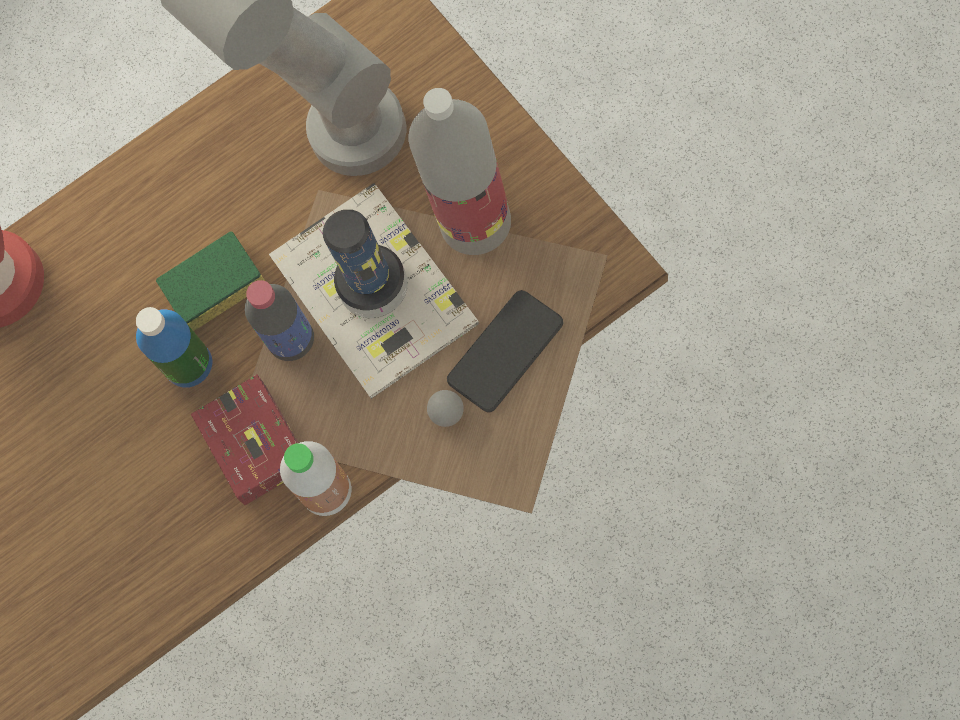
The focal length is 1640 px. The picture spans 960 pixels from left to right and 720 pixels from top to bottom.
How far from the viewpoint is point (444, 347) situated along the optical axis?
1.96 metres

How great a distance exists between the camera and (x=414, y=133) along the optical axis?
1778 mm

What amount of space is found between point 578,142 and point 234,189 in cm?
99.8

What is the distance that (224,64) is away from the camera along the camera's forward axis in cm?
307.0

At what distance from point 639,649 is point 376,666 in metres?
0.42

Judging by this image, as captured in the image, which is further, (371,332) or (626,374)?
(626,374)

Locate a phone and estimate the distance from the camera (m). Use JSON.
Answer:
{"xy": [505, 351], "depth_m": 1.940}

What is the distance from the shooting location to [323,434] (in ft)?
6.37

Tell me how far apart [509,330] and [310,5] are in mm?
1352

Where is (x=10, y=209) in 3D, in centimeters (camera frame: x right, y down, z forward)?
(-86.5, -27.7, 302.5)

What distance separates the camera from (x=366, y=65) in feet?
6.15

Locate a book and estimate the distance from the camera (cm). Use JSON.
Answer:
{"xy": [389, 334], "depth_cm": 196.4}

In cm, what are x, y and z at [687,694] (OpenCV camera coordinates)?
(32.6, 52.6, 258.2)

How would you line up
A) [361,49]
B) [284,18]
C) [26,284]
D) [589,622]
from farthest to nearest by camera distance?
[589,622] > [26,284] > [361,49] > [284,18]

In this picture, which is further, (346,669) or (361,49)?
(346,669)

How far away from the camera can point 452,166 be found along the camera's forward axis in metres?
1.77

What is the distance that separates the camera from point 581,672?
2.61 m

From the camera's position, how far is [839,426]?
2.69 metres

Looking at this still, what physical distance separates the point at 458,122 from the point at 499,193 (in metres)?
0.17
